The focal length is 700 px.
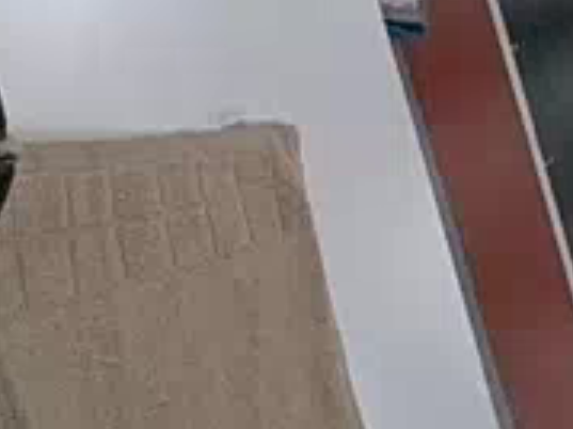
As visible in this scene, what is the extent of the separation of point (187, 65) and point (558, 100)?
3.279 meters

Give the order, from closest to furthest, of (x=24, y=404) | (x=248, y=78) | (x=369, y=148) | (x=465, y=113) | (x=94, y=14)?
(x=24, y=404) → (x=94, y=14) → (x=248, y=78) → (x=369, y=148) → (x=465, y=113)

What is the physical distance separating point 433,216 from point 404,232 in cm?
4.7

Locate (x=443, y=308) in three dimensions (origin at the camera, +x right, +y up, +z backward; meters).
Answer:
(0.121, -0.072, -0.562)

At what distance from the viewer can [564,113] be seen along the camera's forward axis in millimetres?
3384

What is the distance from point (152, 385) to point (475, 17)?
269.3cm

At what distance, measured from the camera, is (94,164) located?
32.2 cm

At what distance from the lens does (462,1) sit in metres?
2.683

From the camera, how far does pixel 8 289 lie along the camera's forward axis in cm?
28.4

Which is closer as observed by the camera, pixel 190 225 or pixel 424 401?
pixel 190 225

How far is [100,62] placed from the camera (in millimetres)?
339

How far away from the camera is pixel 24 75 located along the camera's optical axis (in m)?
0.307

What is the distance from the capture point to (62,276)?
0.304 meters

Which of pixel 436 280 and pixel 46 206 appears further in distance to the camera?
pixel 436 280

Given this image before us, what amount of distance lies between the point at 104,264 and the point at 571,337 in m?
2.988

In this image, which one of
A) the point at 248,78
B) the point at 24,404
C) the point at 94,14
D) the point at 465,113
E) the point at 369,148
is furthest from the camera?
the point at 465,113

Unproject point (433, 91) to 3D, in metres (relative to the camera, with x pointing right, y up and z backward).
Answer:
(0.499, 0.426, -2.380)

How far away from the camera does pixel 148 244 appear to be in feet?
1.121

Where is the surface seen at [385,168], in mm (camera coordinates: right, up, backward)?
(73, 36, -527)

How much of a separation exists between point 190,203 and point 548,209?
2892mm

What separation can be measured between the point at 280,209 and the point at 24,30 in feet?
0.593

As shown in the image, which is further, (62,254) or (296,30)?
(296,30)

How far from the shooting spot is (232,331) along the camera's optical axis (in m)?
0.378
